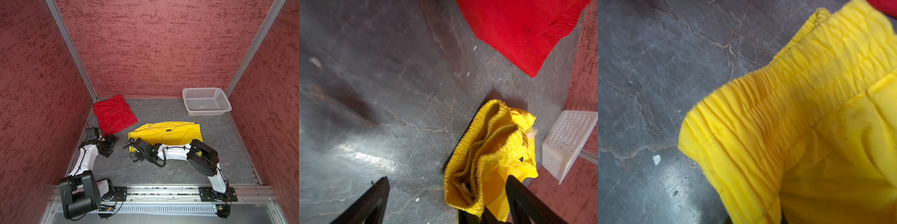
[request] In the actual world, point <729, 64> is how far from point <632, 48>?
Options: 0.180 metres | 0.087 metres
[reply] 0.087 metres
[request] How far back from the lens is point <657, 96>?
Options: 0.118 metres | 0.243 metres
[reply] 0.118 metres
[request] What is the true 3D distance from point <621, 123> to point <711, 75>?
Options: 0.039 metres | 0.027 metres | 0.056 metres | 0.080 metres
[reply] 0.080 metres
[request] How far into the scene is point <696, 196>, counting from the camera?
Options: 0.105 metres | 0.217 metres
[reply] 0.105 metres
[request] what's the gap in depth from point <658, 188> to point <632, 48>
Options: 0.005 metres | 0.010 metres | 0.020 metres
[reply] 0.020 metres
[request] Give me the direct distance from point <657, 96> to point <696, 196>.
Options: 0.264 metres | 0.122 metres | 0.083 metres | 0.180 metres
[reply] 0.083 metres
